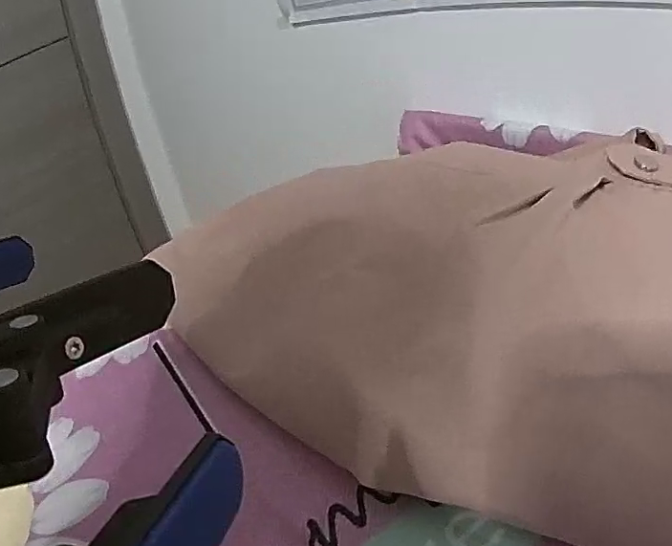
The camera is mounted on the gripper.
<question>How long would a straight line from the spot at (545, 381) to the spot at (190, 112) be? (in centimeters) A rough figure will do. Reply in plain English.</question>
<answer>Measured in 3D, the distance from the spot at (545, 381) to the spot at (190, 112) is 101 centimetres.</answer>
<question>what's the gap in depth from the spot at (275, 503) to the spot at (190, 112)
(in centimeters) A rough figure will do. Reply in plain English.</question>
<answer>The spot at (190, 112) is farther from the camera than the spot at (275, 503) by 83 centimetres.</answer>
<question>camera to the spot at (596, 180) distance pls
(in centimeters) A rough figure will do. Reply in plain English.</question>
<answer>The spot at (596, 180) sits 27 centimetres from the camera.</answer>
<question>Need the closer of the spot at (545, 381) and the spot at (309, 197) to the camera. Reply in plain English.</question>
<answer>In the comparison between the spot at (545, 381) and the spot at (309, 197), the closer to the camera is the spot at (545, 381).</answer>
